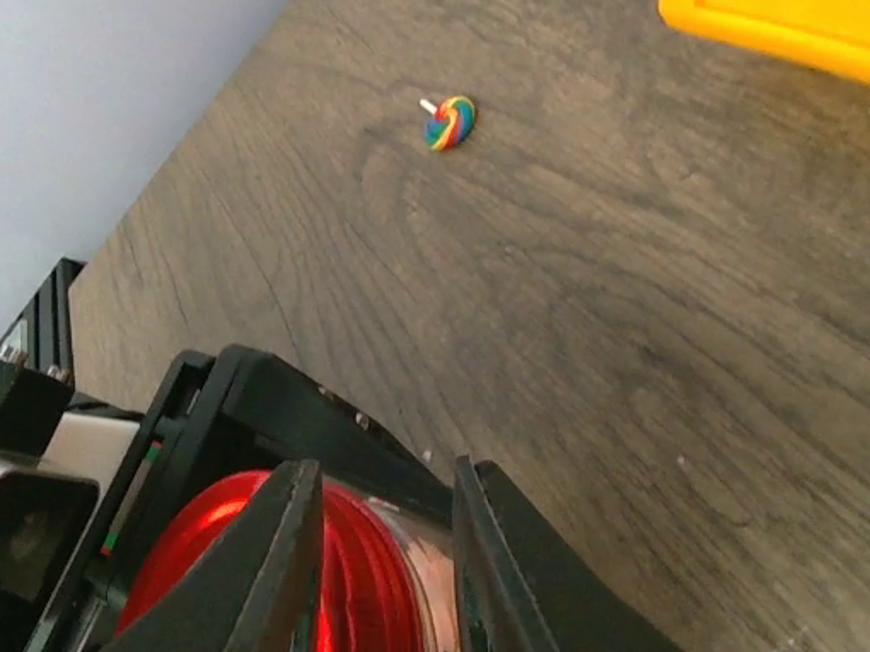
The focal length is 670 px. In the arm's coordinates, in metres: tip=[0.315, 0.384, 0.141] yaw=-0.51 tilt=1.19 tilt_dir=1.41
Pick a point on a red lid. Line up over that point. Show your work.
Red lid: at (369, 613)
Where the gripper would land: (689, 606)
Error right in the picture ≈ -0.010 m
Error up in the picture ≈ -0.013 m
Picture right, in the arm's axes = (cos(yaw), sin(yaw)) = (cos(-0.51), sin(-0.51)) = (0.873, -0.488)
Picture up, in the arm's axes = (-sin(yaw), cos(yaw)) = (0.488, 0.873)
Move = error right × picture right + error up × picture up = -0.010 × (0.873, -0.488) + (-0.013) × (0.488, 0.873) = (-0.015, -0.006) m
Goal = tip + move = (0.315, 0.384) + (-0.015, -0.006) = (0.300, 0.378) m
Length of the move = √((-0.015)² + (-0.006)²) = 0.016 m
Lined up already (within 0.02 m)? 0.016 < 0.02, so yes
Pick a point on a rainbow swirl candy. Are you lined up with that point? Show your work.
Rainbow swirl candy: at (449, 127)
Where the gripper would land: (689, 606)
Error right in the picture ≈ -0.053 m
Error up in the picture ≈ 0.202 m
Picture right, in the arm's axes = (cos(yaw), sin(yaw)) = (cos(-0.51), sin(-0.51)) = (0.873, -0.488)
Picture up, in the arm's axes = (-sin(yaw), cos(yaw)) = (0.488, 0.873)
Move = error right × picture right + error up × picture up = -0.053 × (0.873, -0.488) + 0.202 × (0.488, 0.873) = (0.052, 0.202) m
Goal = tip + move = (0.315, 0.384) + (0.052, 0.202) = (0.367, 0.586) m
Length of the move = √(0.052² + 0.202²) = 0.209 m
Lined up (within 0.02 m)? 0.209 ≥ 0.02, so no
